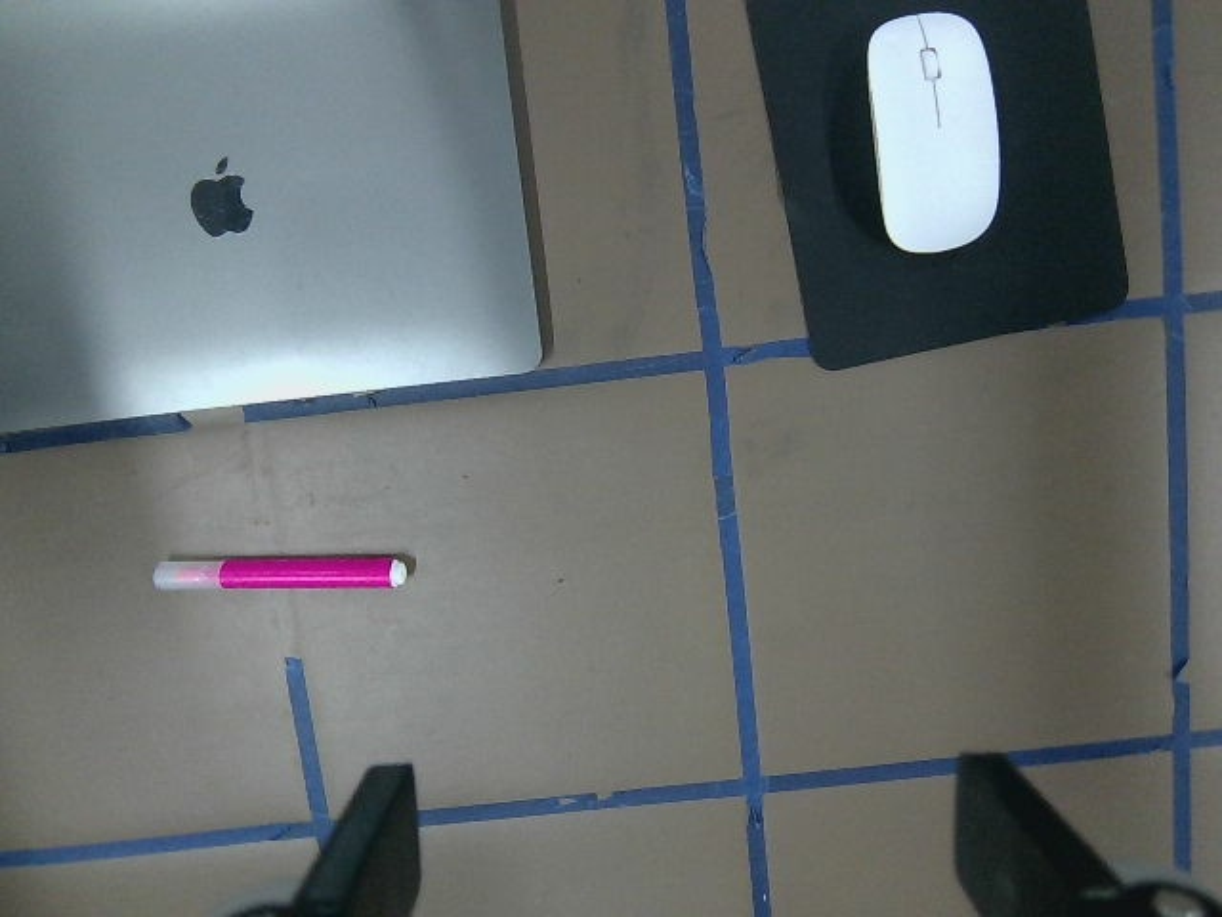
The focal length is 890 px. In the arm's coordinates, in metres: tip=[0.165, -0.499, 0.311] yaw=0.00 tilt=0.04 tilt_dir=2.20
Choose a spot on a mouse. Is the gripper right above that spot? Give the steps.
Mouse: pixel (927, 58)
Spot straight below the gripper: (652, 518)
Error right in the picture ≈ 0.132 m
Error up in the picture ≈ 0.222 m
Picture right, in the arm's axes = (cos(yaw), sin(yaw)) = (cos(0.00), sin(0.00)) = (1.000, 0.000)
Picture up, in the arm's axes = (-sin(yaw), cos(yaw)) = (0.000, 1.000)
Move = error right · picture right + error up · picture up = 0.132 · (1.000, 0.000) + 0.222 · (0.000, 1.000) = (0.132, 0.222) m
Goal = tip + move = (0.165, -0.499) + (0.132, 0.222) = (0.297, -0.277) m
Distance to move = √(0.132² + 0.222²) = 0.258 m
Lined up (within 0.02 m)? 0.258 ≥ 0.02, so no
